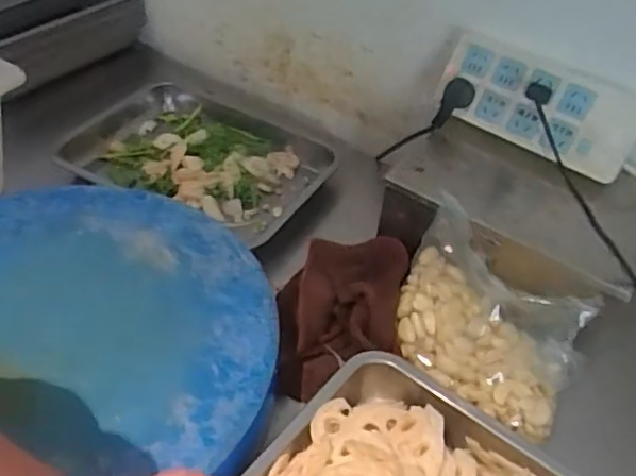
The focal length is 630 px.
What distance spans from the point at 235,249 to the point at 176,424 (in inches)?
8.14

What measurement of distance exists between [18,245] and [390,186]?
416 millimetres

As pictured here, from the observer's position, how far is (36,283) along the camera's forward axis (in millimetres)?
658

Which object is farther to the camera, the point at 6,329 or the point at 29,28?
the point at 29,28

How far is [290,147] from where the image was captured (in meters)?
0.95

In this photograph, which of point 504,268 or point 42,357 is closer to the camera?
point 42,357

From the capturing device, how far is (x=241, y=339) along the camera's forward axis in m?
0.61

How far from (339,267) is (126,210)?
0.830 ft

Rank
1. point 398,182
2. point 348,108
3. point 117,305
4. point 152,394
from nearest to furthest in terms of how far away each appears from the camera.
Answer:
1. point 152,394
2. point 117,305
3. point 398,182
4. point 348,108

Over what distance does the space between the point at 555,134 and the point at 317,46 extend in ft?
1.36

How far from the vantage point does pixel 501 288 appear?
1.917 ft

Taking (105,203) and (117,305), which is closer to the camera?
(117,305)

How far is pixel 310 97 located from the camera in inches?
40.52

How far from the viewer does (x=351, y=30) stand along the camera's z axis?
0.94 metres

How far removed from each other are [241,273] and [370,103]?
0.42 metres

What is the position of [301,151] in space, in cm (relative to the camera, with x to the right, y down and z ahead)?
(-2.5, -13.0, 94.8)

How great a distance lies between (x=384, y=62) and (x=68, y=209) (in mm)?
489

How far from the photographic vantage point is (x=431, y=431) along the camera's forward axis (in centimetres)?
55.2

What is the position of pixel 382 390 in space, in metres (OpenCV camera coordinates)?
(0.067, 0.158, 0.655)

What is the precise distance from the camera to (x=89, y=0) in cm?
106.4

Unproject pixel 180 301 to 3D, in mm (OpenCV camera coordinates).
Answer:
(-140, 64, 640)

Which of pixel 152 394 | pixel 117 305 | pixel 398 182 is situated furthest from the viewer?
pixel 398 182

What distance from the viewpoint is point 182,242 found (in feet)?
2.25
